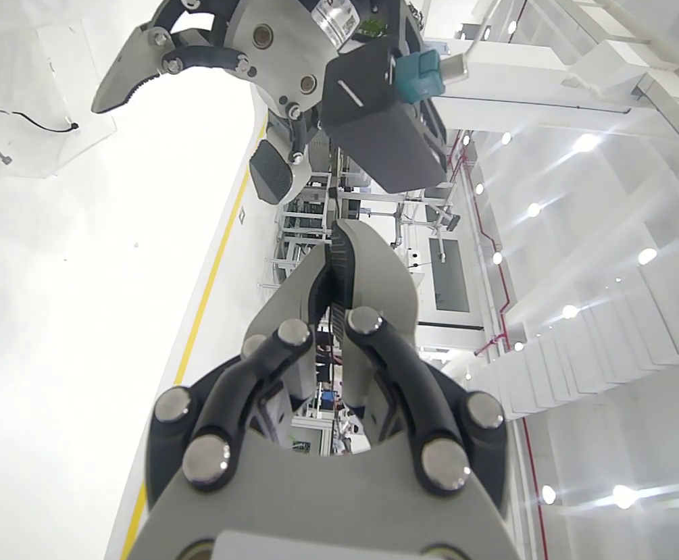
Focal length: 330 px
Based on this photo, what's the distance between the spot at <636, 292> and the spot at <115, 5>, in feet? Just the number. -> 15.1
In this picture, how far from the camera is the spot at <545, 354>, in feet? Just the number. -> 15.6
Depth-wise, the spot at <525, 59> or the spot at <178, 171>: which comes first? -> spot at <178, 171>
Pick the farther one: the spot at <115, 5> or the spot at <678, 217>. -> spot at <678, 217>
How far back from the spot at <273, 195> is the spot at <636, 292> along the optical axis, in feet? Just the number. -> 10.4
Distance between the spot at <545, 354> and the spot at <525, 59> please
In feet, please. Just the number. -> 12.9
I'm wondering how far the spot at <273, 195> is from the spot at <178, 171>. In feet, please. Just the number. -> 1.0
